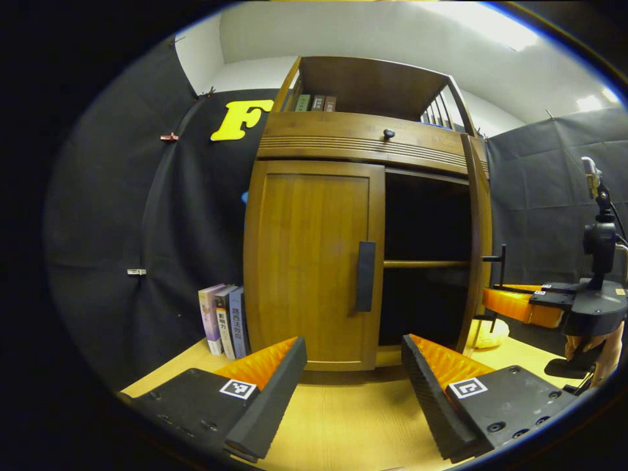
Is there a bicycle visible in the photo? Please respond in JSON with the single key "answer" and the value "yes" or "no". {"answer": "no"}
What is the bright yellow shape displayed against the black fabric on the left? It is a capital letter F.
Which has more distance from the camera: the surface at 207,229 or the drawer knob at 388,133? the surface at 207,229
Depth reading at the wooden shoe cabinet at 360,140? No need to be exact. 16 in
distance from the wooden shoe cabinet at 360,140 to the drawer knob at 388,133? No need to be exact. 3 in
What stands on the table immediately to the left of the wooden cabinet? A small group of upright books stands immediately to the left of the cabinet.
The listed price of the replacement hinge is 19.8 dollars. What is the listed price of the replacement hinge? 19.8 dollars
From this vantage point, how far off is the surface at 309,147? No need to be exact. 17 in
